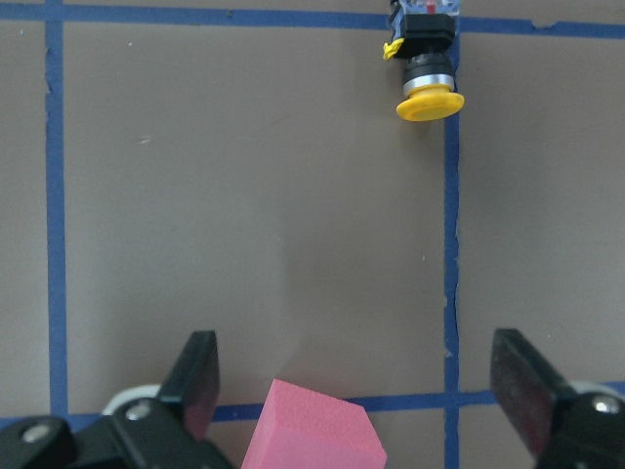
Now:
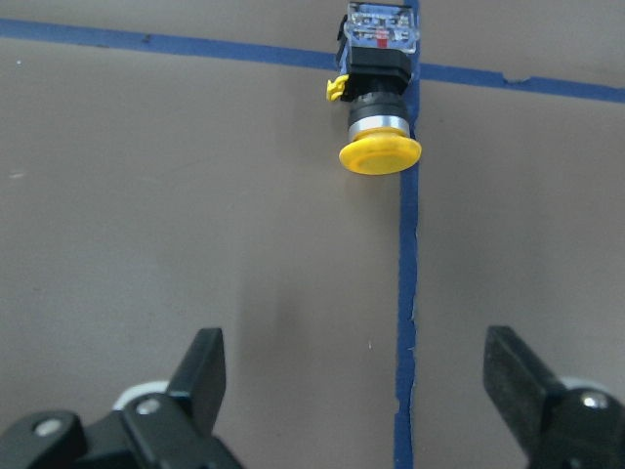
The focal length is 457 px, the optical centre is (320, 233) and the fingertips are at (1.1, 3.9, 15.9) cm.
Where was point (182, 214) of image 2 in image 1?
[272, 166]
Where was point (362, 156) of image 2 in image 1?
[416, 110]
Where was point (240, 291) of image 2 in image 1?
[319, 227]
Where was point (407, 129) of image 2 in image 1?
[452, 83]
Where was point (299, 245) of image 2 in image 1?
[364, 184]
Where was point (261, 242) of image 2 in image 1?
[334, 185]
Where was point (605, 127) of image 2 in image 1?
[620, 64]
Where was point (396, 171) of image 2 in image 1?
[441, 117]
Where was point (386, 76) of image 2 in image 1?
[435, 39]
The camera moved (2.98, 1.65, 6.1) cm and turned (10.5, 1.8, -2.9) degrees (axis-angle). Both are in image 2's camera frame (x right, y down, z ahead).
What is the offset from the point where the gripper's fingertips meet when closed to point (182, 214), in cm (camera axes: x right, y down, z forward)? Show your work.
Match in image 1: (272, 166)
Lens distortion: small
Without the rotation = (272, 166) rotated by (-10.5, -1.8, 2.9) degrees = (259, 247)
Shift in x = 259 - 182 = 77 px
Pixels from centre = 259 - 320 = -61 px
Depth = (focal length * move right - pixels from centre * move ahead) / shift = (457 * 2.98 - (-61) * 6.1) / 77 = (1361.86 - (-372.1)) / 77 = 1733.96 / 77 = 22.5 cm
Right of the camera = (x - centre x) * depth / focal length = (182 - 320) * 22.5 / 457 = -6.8 cm
Down from the camera = (y - centre y) * depth / focal length = (214 - 233) * 22.5 / 457 = -0.9 cm
Offset = (right, down, depth) - fingertips = (-6.8, -0.9, 22.5) - (1.1, 3.9, 15.9) = (-7.9, -4.8, 6.6) cm
Is that point where the fingertips would close? no
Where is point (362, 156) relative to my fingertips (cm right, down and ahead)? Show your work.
Match in image 1: (416, 110)
Lens distortion: small
Without the rotation = (416, 110) rotated by (-10.5, -1.8, 2.9) degrees = (402, 201)
Shift in y = 201 - 156 = 45 px
Pixels from centre = 201 - 233 = -32 px
Depth = (focal length * move down - pixels from centre * move ahead) / shift = (457 * 1.65 - (-32) * 6.1) / 45 = (754.05 - (-195.2)) / 45 = 949.25 / 45 = 21.1 cm
Right of the camera = (x - centre x) * depth / focal length = (362 - 320) * 21.1 / 457 = 1.9 cm
Down from the camera = (y - centre y) * depth / focal length = (156 - 233) * 21.1 / 457 = -3.6 cm
Offset = (right, down, depth) - fingertips = (1.9, -3.6, 21.1) - (1.1, 3.9, 15.9) = (0.8, -7.5, 5.2) cm
Is that point where the fingertips would close? no
